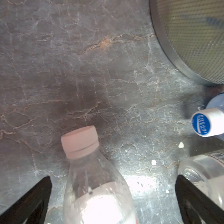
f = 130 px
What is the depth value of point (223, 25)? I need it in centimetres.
~10.8cm.
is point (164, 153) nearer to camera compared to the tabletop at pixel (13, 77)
No.
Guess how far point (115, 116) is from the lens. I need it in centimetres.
~16.3cm.
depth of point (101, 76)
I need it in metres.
~0.160m.
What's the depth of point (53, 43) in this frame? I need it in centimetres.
~14.9cm.
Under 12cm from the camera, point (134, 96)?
No.
